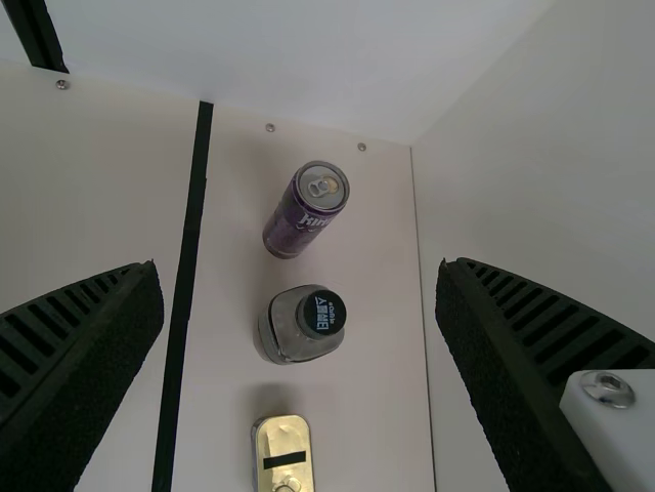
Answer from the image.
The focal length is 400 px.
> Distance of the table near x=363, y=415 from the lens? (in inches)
The table near x=363, y=415 sits about 18.8 inches away.
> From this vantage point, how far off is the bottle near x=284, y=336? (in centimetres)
Around 35.1 centimetres.
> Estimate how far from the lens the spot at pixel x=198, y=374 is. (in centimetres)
Maybe 43.1 centimetres.
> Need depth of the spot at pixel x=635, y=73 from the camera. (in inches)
Depth: 12.4 inches.
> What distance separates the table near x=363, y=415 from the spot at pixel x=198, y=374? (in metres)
Just about 0.199 metres.
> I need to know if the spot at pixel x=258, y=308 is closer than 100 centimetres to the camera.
Yes.
